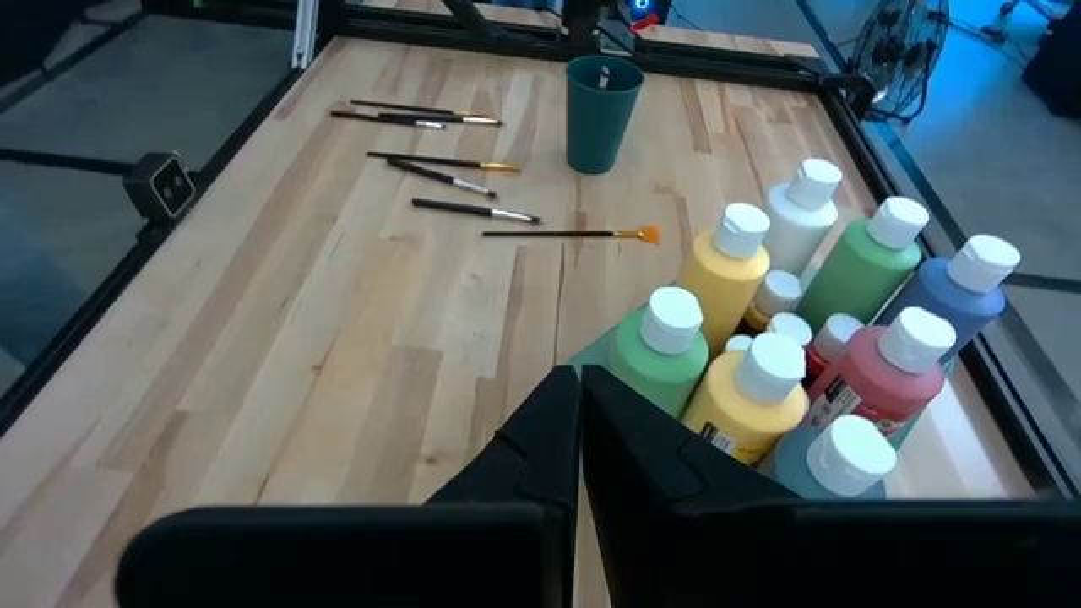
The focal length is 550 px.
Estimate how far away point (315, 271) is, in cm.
48.5
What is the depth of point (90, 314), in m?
0.426
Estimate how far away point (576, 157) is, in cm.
61.9
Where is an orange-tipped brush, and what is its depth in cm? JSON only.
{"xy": [647, 233], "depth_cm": 55.7}
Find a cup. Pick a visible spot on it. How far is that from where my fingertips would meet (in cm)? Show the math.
Where the fingertips would meet: pixel (591, 392), depth ≈ 10.9 cm
Cup: pixel (598, 107), depth ≈ 56.6 cm
Ahead = object depth - fingertip depth = 56.6 - 10.9 = 45.7 cm
Right of the fingertips ≈ 5.2 cm
Down from the fingertips ≈ -21.6 cm
Distance = √(ahead² + right² + down²) = √(45.7² + 5.2² + (-21.6)²) = 50.8 cm
